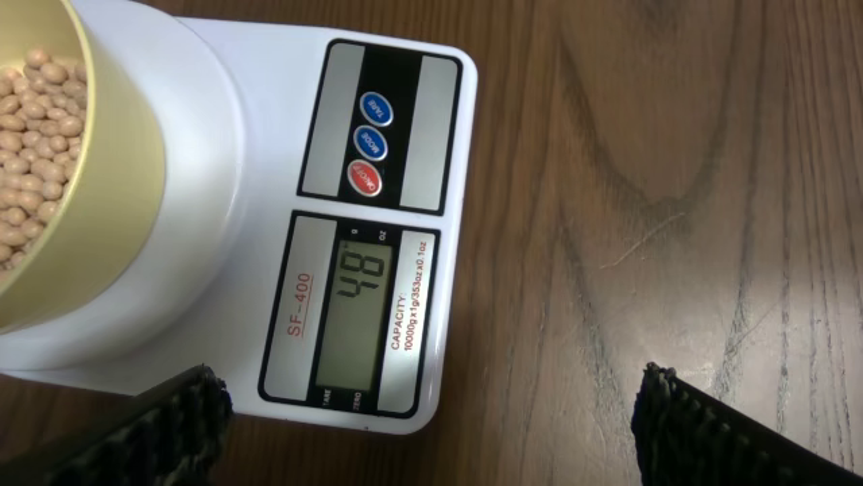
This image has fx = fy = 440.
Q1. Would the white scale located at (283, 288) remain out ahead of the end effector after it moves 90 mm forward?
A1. no

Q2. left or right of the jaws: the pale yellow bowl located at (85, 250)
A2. left

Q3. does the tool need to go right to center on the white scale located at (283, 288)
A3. no

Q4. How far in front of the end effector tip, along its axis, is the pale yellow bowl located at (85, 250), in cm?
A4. 3 cm

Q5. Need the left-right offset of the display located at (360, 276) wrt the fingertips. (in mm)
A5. 26 mm to the left

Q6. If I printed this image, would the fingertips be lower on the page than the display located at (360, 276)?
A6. yes

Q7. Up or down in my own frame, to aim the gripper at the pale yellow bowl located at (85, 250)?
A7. up

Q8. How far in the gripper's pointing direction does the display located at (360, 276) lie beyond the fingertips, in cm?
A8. 7 cm

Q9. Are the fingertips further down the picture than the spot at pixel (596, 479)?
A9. no

